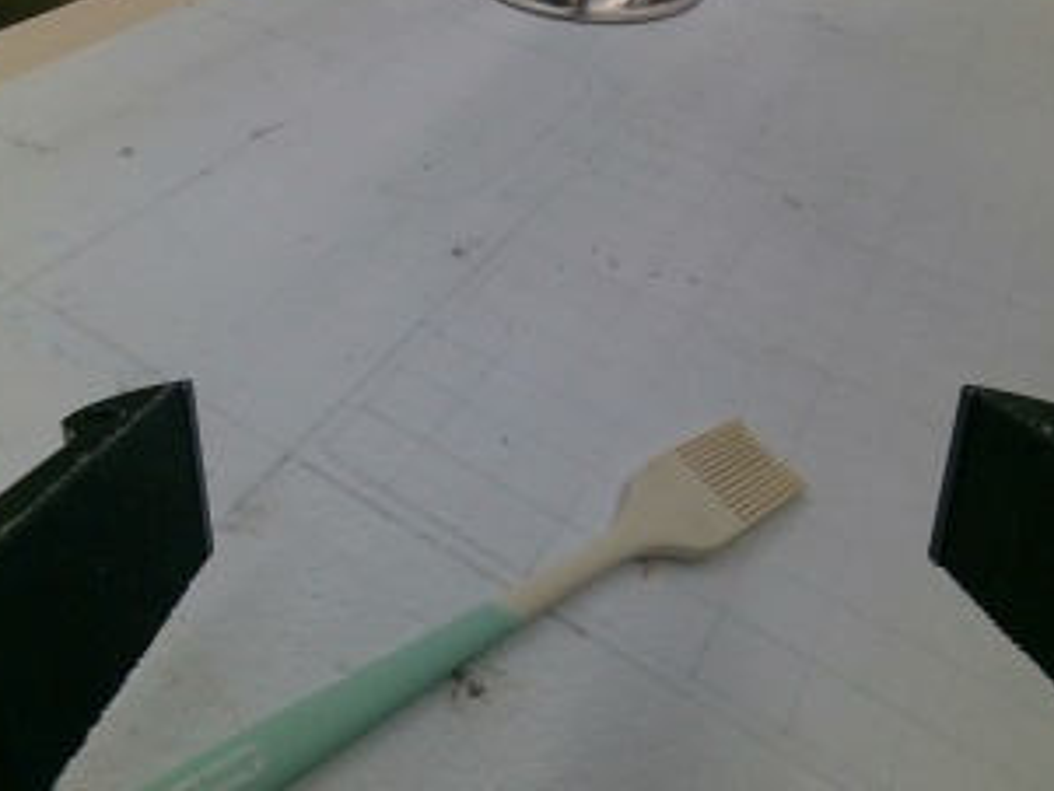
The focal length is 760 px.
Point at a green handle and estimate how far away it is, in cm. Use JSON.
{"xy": [274, 750], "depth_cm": 16.8}
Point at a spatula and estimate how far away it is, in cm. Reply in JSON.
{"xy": [712, 484], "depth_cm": 21.5}
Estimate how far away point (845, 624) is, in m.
0.20
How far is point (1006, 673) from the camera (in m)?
0.19
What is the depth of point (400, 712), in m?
0.18
